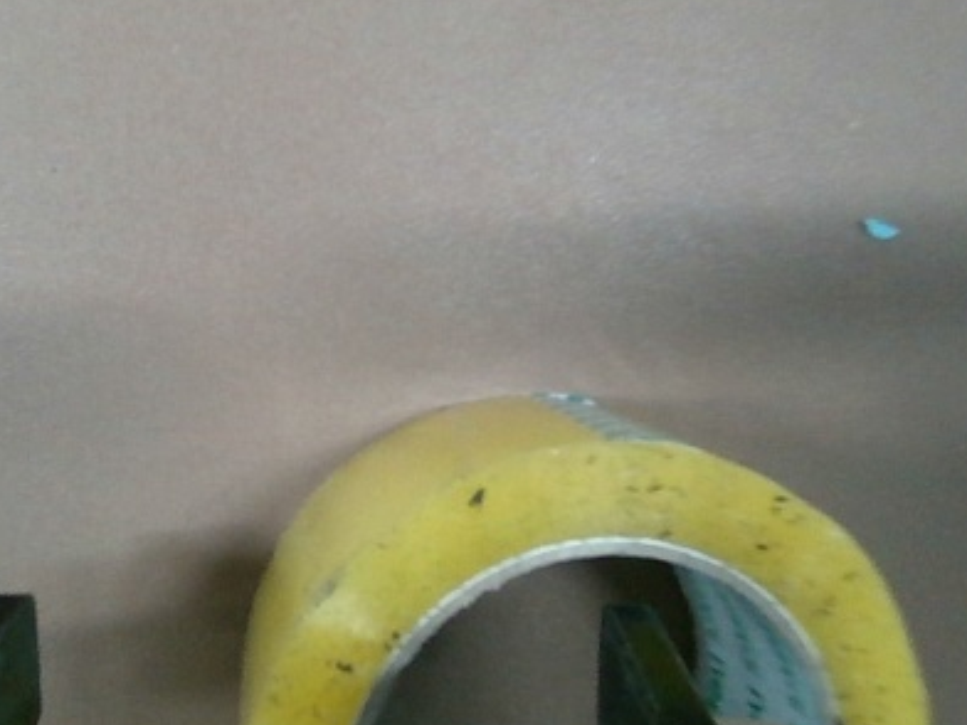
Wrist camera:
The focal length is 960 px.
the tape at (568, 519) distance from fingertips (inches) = 2
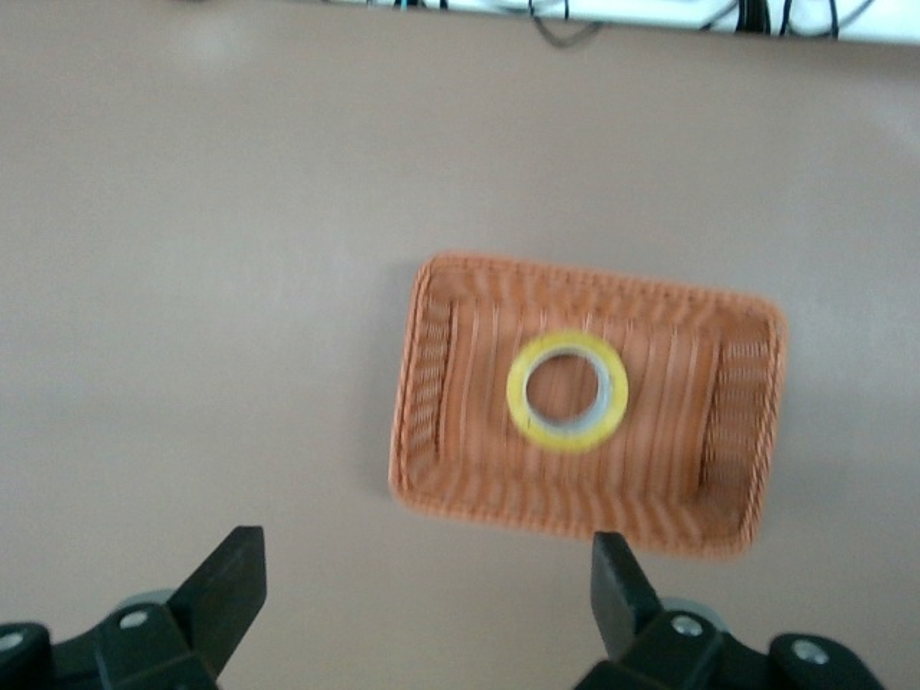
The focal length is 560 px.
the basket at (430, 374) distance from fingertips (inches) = 15
